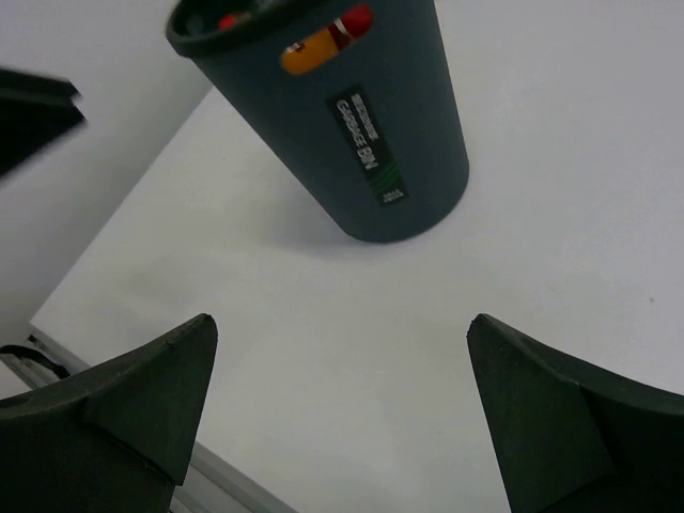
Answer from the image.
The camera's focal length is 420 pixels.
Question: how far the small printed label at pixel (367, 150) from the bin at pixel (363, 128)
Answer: 1.9 centimetres.

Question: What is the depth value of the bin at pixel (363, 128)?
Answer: 29.9 centimetres.

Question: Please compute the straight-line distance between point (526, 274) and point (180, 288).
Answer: 39.4 centimetres.

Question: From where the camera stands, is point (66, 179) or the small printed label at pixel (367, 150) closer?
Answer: The small printed label at pixel (367, 150).

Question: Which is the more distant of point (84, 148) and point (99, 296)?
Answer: Point (84, 148).

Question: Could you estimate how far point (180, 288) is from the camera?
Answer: 51.6 centimetres.

